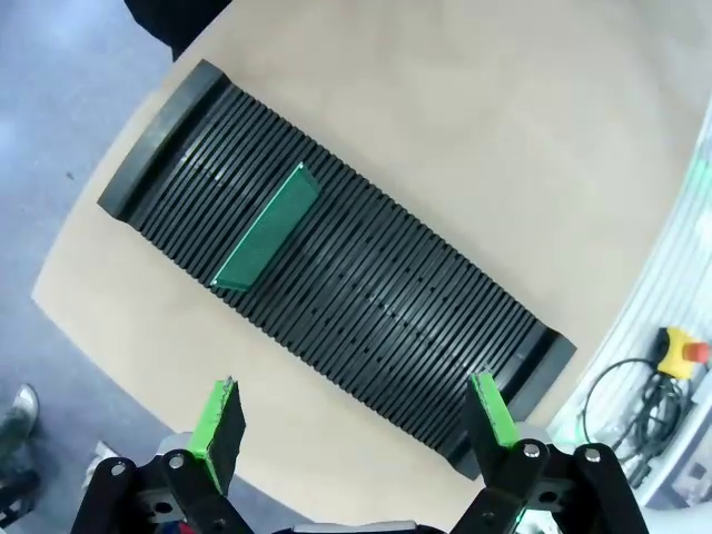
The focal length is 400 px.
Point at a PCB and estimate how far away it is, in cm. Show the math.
Position in the image: (265, 228)
Opposite edges: (226, 288), (311, 176)
Size in pixels = √((311 - 226)² + (288 - 176)²) = 141 px
Real size ≈ 12.0 cm
Depth = focal length × real size / size in pixels = 400 × 12.0 / 141 = 34.0 cm
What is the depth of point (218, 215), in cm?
36.8
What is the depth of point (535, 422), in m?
0.421
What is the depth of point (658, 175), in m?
0.424
